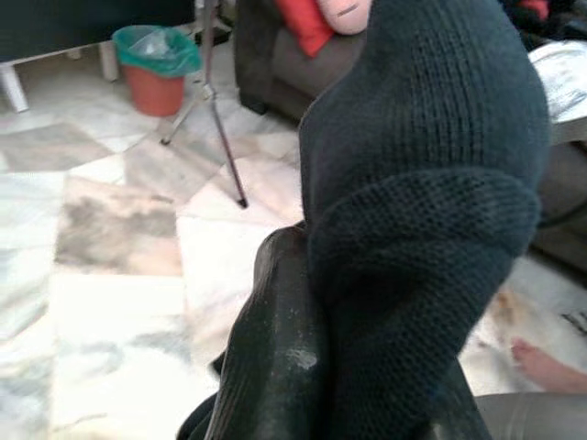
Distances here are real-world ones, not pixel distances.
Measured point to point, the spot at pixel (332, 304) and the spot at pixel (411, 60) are 42 millimetres apart.
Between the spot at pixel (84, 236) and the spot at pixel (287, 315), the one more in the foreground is the spot at pixel (287, 315).
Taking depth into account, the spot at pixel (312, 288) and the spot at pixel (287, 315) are 7 millimetres apart.
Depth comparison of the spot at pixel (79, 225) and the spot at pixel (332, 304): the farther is the spot at pixel (79, 225).
